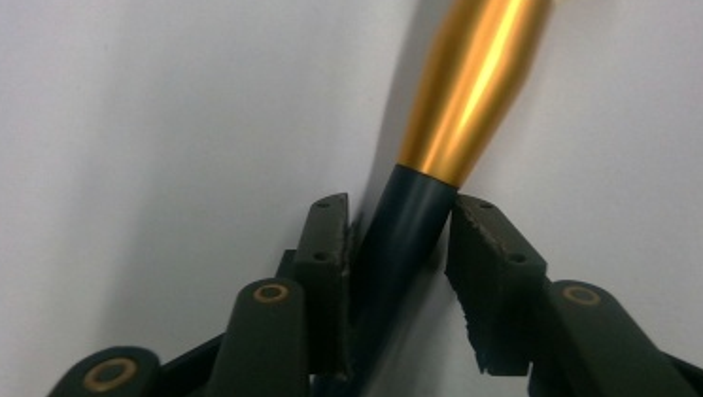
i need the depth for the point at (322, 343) 7.5 cm.
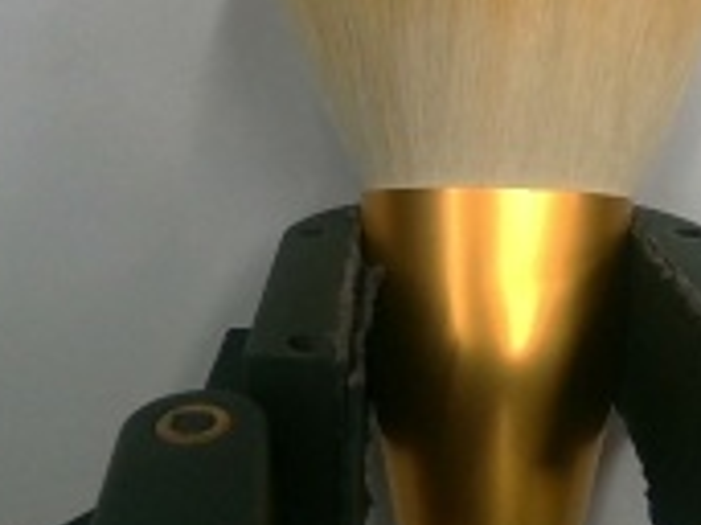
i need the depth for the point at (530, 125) 7.5 cm.
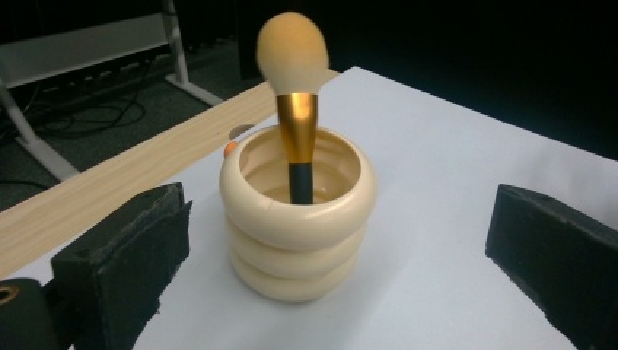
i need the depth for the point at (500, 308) 24.9 cm.
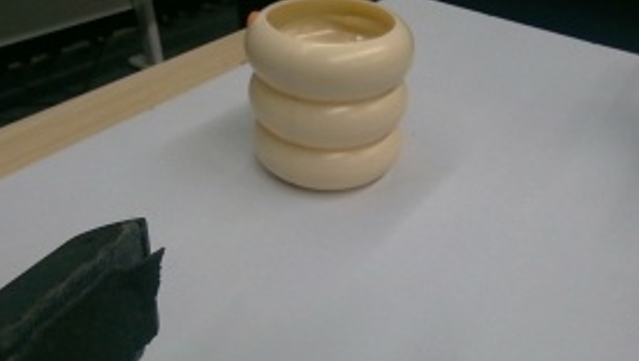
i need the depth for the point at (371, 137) 31.3 cm.
